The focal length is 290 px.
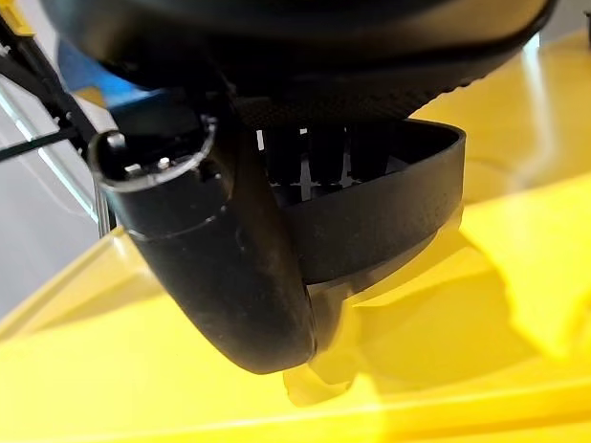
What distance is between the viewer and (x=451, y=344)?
0.09m

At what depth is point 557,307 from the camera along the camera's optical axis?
0.310ft

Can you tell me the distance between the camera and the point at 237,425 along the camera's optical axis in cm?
9.6

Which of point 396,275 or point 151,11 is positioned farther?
point 396,275

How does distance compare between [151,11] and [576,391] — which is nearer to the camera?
[151,11]

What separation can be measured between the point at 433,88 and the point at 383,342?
7.9 centimetres

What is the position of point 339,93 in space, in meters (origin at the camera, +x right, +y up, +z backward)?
(0.010, 0.028, -0.065)

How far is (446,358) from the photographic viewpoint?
89mm

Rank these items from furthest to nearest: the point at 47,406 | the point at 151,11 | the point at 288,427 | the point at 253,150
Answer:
the point at 47,406, the point at 288,427, the point at 253,150, the point at 151,11

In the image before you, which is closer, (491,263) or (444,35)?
(444,35)

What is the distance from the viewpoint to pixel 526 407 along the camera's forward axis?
72mm

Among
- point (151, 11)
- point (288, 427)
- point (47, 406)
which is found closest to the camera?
point (151, 11)

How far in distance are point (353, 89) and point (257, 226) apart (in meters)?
0.04

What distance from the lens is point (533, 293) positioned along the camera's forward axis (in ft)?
0.33

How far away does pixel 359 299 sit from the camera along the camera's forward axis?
0.385ft

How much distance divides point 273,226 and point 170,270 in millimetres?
24

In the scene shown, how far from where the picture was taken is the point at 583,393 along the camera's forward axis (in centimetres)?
7.0

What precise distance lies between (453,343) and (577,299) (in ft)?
0.15

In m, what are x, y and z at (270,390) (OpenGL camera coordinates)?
(-0.009, -0.060, -0.099)

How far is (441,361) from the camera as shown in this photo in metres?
0.09

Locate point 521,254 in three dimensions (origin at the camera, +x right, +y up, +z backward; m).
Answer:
(0.091, -0.014, -0.115)

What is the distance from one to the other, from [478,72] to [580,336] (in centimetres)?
8.5

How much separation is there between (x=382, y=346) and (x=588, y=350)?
0.188 ft
